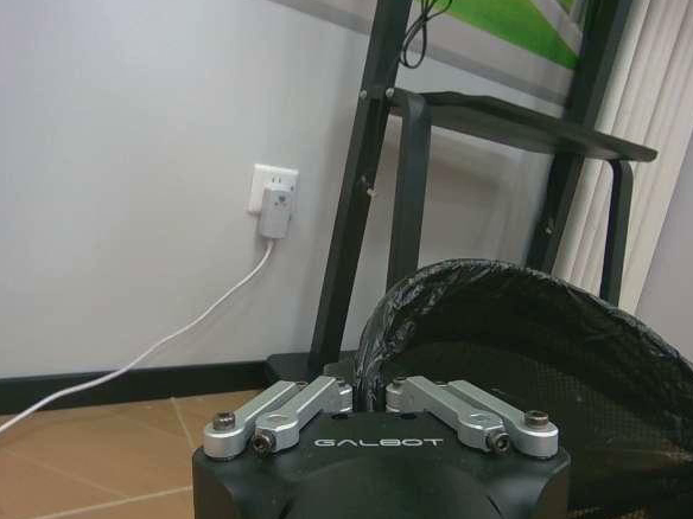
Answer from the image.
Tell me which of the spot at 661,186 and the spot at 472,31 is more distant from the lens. the spot at 661,186
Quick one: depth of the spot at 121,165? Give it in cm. 69.0 cm
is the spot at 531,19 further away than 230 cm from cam no
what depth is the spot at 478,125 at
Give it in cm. 78.3 cm
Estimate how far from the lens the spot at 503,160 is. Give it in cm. 110.4 cm
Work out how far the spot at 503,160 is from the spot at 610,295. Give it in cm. 38.5 cm
